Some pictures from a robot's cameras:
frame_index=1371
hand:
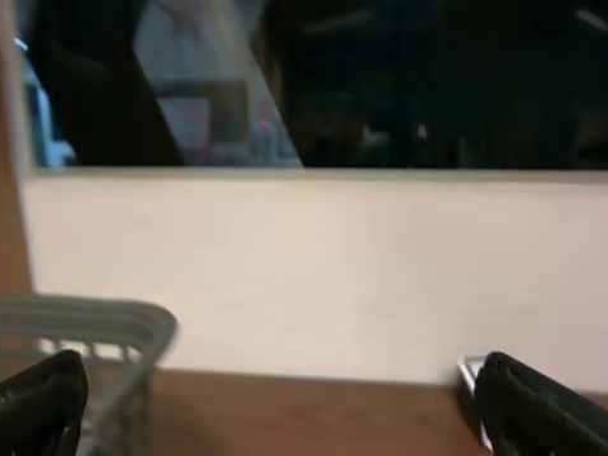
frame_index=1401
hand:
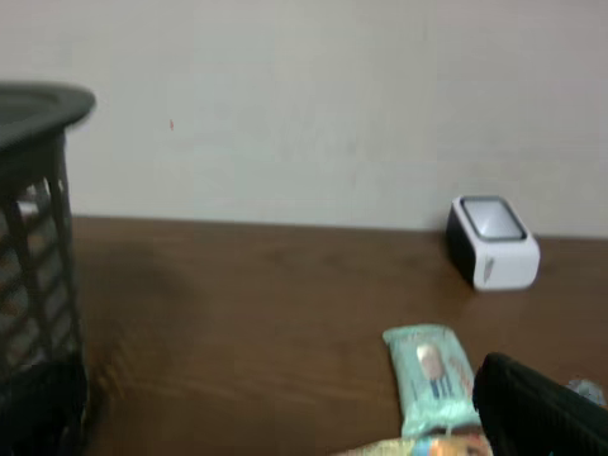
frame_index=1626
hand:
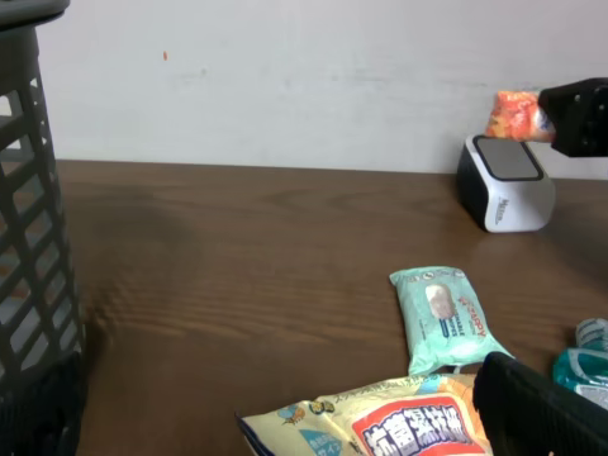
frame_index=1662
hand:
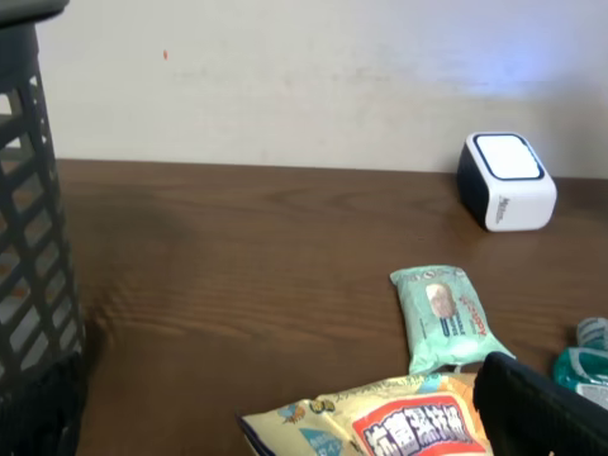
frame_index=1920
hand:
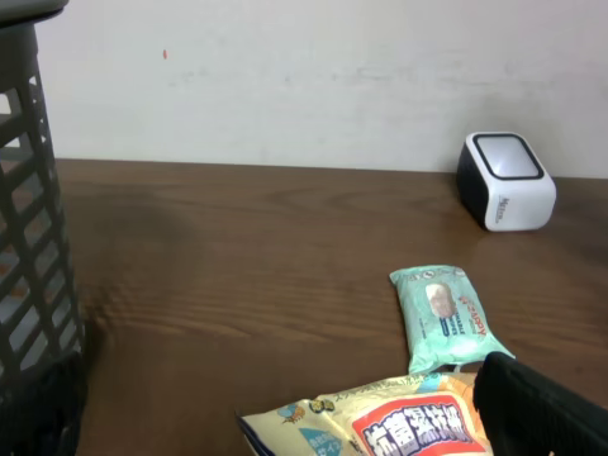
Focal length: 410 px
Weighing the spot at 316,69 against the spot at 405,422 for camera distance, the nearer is the spot at 405,422.
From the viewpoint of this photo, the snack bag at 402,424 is 27.2 cm away.
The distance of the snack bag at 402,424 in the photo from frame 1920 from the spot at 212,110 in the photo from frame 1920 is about 49.0 cm.
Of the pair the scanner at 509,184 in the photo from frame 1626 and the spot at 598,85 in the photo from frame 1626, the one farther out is the scanner at 509,184 in the photo from frame 1626.
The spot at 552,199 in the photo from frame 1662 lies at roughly 50.6 cm from the camera.
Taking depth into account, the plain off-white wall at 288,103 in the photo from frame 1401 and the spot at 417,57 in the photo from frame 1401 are 18.5 cm apart.
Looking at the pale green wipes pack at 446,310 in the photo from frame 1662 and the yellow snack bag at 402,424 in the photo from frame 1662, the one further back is the pale green wipes pack.
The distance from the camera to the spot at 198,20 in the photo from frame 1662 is 53.5 cm.
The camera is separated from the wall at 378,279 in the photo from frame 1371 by 71.2 cm.
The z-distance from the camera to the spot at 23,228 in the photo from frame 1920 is 20.9 cm.
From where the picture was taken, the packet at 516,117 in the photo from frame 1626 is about 43.8 cm away.
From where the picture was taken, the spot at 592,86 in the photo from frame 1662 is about 58.3 cm away.
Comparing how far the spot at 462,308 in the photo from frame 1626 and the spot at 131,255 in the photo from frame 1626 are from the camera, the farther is the spot at 131,255 in the photo from frame 1626.
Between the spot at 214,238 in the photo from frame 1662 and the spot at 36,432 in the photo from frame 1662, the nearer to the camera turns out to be the spot at 36,432 in the photo from frame 1662.
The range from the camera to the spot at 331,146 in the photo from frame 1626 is 63.1 cm.
